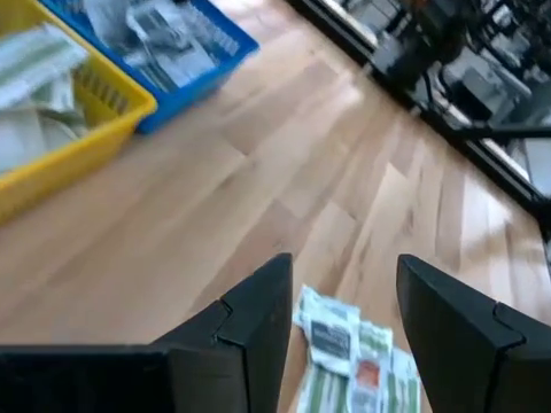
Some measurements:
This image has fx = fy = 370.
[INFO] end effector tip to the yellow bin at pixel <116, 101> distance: 21.2 cm
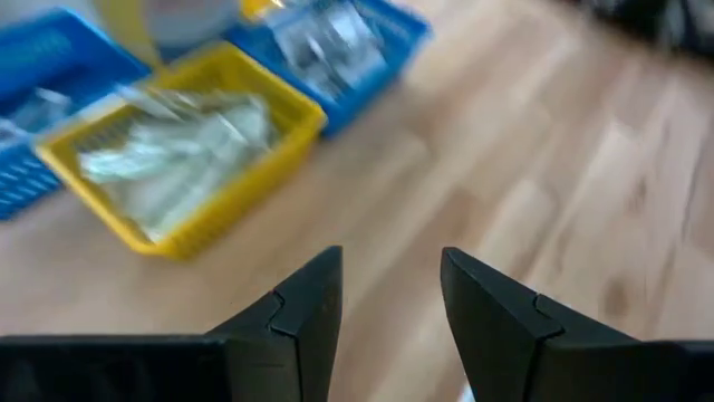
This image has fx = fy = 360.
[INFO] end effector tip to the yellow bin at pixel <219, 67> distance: 25.9 cm
